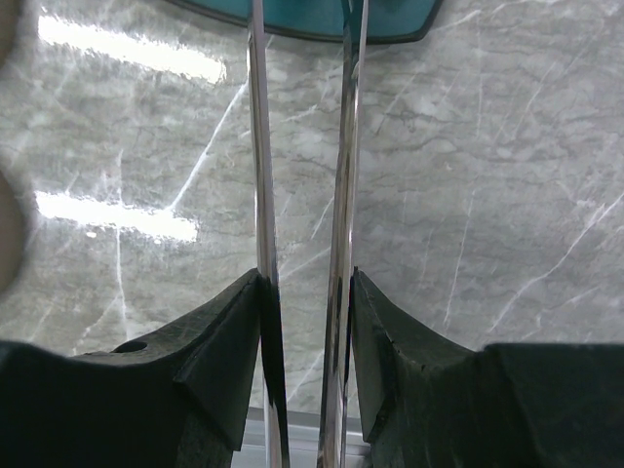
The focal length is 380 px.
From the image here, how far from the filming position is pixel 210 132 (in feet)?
0.692

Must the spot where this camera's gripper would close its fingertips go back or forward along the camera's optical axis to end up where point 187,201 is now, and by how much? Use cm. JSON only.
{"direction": "forward", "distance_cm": 6.8}

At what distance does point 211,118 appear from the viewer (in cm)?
20.9

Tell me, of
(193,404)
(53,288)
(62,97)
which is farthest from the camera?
(53,288)

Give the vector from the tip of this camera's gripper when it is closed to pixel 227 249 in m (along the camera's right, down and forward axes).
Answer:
(-0.049, -0.008, 0.077)

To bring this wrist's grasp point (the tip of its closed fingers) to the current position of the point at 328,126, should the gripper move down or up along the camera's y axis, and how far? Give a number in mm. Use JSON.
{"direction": "up", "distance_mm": 78}

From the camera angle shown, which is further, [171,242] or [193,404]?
[171,242]

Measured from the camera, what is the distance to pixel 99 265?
22.0 centimetres

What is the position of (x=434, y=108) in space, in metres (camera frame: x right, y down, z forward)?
(0.067, -0.072, 0.222)

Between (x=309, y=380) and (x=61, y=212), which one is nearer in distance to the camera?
(x=61, y=212)

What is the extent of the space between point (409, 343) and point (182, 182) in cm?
17.4

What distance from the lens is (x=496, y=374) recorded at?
0.109 feet

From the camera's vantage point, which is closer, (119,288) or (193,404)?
(193,404)

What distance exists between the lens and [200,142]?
0.211 meters

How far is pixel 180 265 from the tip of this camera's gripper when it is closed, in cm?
10.7

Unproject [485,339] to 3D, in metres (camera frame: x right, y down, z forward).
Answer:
(0.113, 0.073, 0.260)

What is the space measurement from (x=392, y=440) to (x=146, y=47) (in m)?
0.213

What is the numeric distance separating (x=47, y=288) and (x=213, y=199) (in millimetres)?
109

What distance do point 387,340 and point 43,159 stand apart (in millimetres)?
214

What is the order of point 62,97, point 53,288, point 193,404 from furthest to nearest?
1. point 53,288
2. point 62,97
3. point 193,404

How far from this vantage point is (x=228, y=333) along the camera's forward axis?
0.095 metres

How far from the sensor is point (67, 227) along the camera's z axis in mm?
213

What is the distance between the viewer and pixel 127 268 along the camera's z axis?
0.222 meters

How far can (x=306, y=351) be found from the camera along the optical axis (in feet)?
0.808

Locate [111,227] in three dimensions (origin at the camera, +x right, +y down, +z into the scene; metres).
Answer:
(-0.118, -0.002, 0.216)

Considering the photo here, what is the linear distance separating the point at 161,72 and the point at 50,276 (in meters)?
0.132

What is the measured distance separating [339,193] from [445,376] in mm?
185
